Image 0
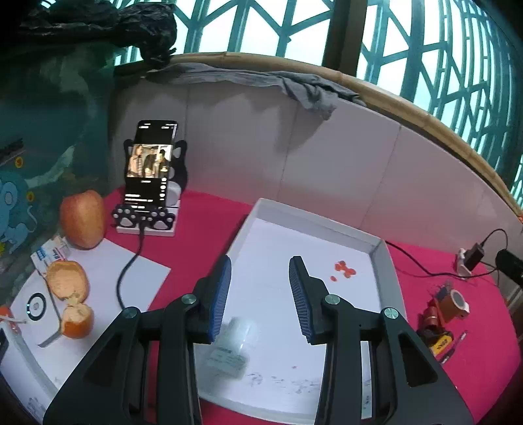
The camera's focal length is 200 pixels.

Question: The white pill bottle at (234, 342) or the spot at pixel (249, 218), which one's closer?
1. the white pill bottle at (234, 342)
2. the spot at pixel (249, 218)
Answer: 1. the white pill bottle at (234, 342)

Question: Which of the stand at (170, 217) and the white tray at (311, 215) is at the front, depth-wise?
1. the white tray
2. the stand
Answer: 2. the stand

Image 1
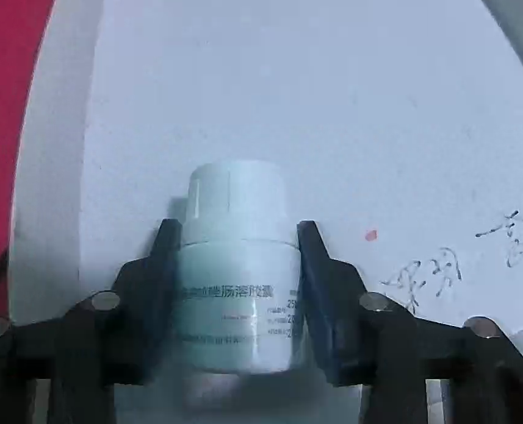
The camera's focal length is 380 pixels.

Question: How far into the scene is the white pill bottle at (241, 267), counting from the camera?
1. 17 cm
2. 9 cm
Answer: 2. 9 cm

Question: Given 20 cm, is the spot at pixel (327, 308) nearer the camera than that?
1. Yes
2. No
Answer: 1. Yes

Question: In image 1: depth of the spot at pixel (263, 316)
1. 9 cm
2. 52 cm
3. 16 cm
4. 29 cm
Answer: 1. 9 cm

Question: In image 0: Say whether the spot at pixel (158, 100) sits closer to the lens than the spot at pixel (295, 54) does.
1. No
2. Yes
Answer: 2. Yes

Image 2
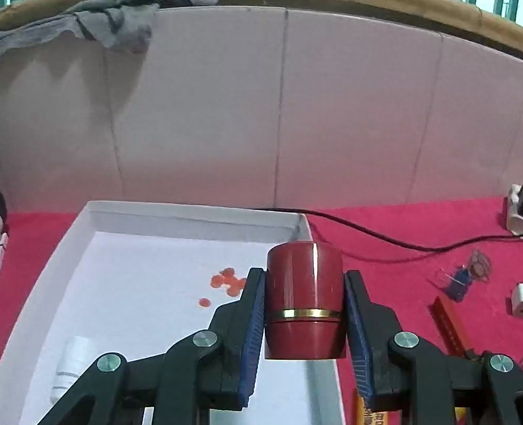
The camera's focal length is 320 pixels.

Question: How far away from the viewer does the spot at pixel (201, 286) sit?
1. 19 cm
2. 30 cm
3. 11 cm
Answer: 2. 30 cm

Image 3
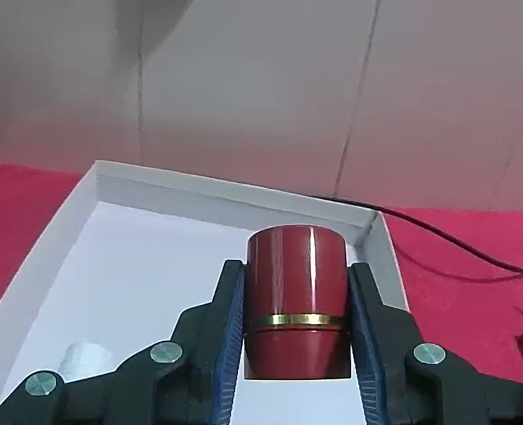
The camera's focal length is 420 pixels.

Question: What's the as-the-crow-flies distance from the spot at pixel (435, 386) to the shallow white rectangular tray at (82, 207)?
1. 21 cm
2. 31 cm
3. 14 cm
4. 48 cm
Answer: 2. 31 cm

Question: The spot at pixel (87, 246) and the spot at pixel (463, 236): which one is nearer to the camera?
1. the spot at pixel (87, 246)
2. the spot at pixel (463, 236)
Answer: 1. the spot at pixel (87, 246)

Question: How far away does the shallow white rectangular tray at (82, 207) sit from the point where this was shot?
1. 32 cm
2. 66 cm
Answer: 1. 32 cm

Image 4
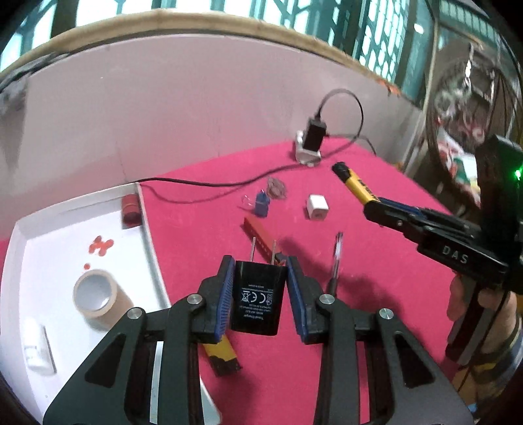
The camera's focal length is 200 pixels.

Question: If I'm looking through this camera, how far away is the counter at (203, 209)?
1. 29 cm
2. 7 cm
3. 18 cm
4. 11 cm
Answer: 1. 29 cm

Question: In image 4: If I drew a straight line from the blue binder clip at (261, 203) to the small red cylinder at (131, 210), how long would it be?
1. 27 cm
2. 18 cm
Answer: 2. 18 cm

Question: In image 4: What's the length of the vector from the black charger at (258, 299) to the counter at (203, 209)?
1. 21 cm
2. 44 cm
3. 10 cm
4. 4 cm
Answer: 1. 21 cm

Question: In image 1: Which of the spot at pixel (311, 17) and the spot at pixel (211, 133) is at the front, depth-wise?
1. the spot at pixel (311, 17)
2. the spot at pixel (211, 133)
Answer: 2. the spot at pixel (211, 133)

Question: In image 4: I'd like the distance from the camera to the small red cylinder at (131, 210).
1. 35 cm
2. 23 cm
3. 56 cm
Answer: 2. 23 cm

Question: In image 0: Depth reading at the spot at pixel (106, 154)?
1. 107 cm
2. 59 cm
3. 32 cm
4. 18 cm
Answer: 3. 32 cm

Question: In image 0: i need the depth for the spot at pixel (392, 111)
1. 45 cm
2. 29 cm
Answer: 2. 29 cm

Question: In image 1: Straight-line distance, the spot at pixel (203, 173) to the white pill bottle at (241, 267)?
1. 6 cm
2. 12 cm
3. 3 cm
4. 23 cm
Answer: 3. 3 cm

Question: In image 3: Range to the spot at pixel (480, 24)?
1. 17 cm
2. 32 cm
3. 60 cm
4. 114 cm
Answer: 2. 32 cm

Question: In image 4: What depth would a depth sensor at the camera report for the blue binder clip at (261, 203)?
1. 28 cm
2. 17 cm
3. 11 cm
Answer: 1. 28 cm

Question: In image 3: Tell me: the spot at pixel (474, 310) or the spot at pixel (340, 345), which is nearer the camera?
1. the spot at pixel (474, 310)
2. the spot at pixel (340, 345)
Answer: 2. the spot at pixel (340, 345)

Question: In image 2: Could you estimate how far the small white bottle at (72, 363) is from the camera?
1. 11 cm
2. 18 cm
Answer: 2. 18 cm

